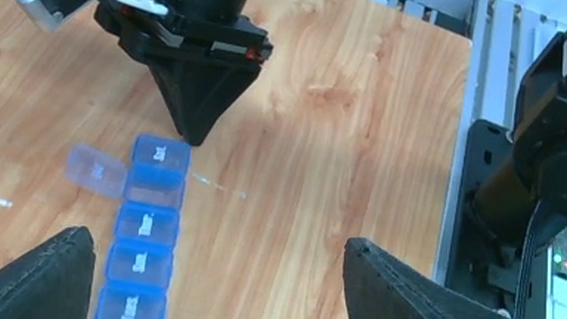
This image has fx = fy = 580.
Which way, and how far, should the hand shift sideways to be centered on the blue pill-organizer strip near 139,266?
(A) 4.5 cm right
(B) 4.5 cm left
B

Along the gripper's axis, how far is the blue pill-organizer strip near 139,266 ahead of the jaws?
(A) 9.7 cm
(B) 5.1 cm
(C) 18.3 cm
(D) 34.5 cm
A

